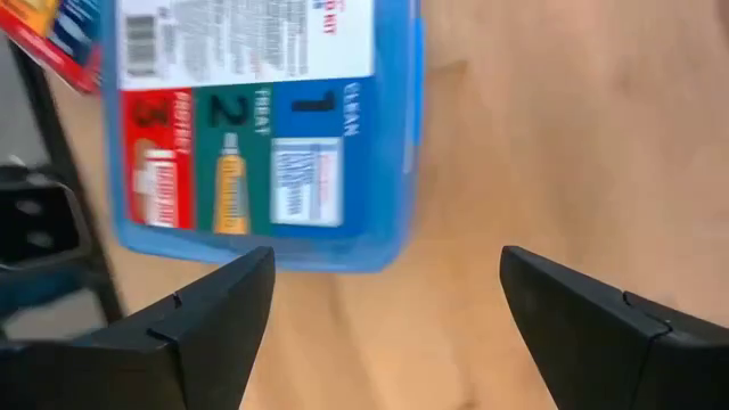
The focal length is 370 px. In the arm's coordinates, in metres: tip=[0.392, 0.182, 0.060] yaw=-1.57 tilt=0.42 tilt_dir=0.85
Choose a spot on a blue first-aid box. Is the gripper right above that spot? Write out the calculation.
Blue first-aid box: pixel (264, 107)
Spot straight below the gripper: (431, 232)
Offset right in the picture ≈ -0.064 m
Offset up in the picture ≈ 0.054 m
Picture right, in the arm's axes = (cos(yaw), sin(yaw)) = (cos(-1.57), sin(-1.57)) = (0.001, -1.000)
Picture up, in the arm's axes = (-sin(yaw), cos(yaw)) = (1.000, 0.001)
Move = offset right × picture right + offset up × picture up = -0.064 × (0.001, -1.000) + 0.054 × (1.000, 0.001) = (0.054, 0.064) m
Goal = tip + move = (0.392, 0.182) + (0.054, 0.064) = (0.446, 0.246) m
Length of the move = √(0.054² + 0.064²) = 0.084 m
Lined up (within 0.02 m)? 0.084 ≥ 0.02, so no
